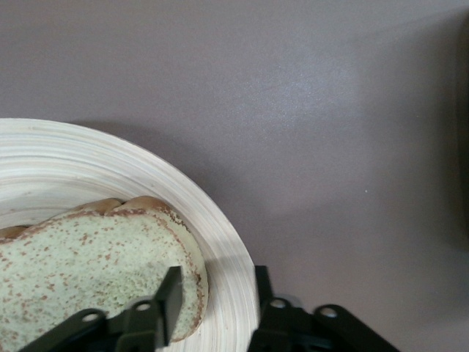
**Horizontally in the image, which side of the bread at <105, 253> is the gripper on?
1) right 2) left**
1)

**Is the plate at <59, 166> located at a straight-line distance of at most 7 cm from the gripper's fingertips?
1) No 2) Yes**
1)

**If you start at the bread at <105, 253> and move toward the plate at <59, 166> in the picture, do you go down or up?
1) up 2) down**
1)

